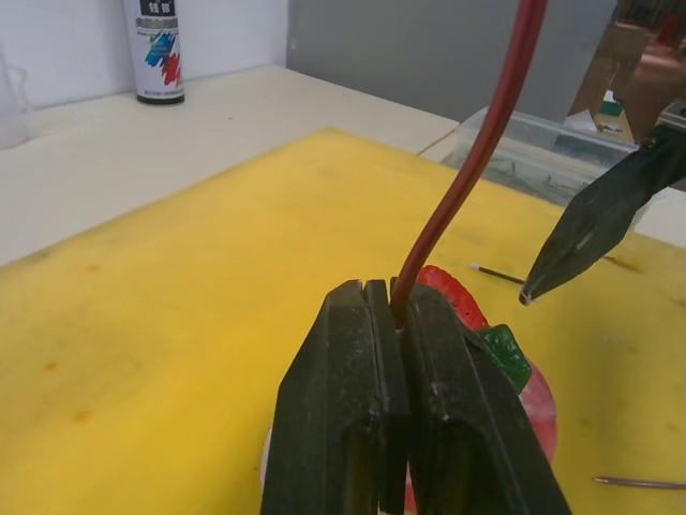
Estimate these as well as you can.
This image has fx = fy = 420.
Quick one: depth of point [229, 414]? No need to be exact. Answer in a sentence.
The camera is 20 cm from point [229, 414].

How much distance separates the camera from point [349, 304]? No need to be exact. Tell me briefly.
About 8 cm from the camera.

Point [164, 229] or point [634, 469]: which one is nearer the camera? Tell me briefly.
Point [634, 469], I think.

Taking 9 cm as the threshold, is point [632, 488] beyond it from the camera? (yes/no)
Yes.

